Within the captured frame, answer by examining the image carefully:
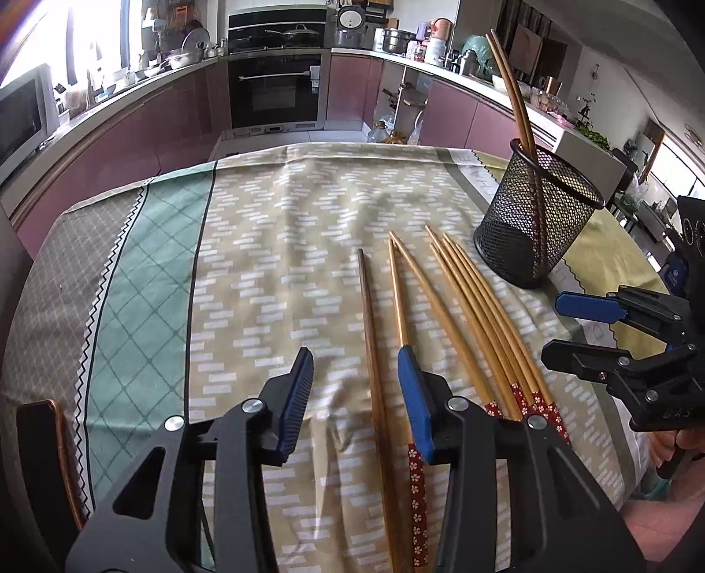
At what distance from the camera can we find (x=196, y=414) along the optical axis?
11.2 centimetres

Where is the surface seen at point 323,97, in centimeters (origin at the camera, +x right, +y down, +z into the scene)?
(-27.7, -158.7, 189.6)

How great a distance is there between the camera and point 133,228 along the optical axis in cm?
18.9

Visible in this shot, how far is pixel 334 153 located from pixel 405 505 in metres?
0.32

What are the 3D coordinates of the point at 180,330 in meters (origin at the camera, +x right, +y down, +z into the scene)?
(-0.109, 0.028, 0.142)

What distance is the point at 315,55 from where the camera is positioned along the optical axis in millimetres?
1566

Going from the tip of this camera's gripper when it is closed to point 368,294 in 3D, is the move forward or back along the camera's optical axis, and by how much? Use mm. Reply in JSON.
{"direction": "forward", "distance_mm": 44}

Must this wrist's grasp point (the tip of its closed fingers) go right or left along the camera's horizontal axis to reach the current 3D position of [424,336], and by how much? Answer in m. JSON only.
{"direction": "right", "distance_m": 0.043}

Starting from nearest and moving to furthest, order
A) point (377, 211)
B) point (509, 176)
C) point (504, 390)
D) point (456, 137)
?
point (504, 390) → point (509, 176) → point (377, 211) → point (456, 137)

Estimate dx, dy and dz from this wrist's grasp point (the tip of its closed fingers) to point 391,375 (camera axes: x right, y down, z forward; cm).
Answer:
(2.0, 1.5, 1.3)

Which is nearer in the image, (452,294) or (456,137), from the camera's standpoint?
(452,294)

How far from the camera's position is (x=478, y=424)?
6.6cm

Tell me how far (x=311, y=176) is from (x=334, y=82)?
7.259ft

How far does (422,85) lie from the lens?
4.039 feet

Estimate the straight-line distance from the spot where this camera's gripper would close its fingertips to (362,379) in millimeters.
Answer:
19

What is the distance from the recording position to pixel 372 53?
5.122 ft

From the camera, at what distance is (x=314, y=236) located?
8.07 inches

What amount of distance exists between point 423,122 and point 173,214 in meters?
1.46

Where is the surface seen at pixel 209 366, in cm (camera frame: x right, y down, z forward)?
(-8.2, 4.6, 13.1)

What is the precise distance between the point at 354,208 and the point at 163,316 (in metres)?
0.17

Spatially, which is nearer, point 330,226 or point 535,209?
point 535,209

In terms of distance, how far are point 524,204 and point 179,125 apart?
1491mm

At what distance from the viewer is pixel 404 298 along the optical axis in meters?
0.18

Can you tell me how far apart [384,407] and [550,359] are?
0.10m

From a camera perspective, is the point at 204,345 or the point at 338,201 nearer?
the point at 204,345

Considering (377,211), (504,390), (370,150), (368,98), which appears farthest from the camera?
(368,98)

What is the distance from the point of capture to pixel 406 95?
1411 millimetres
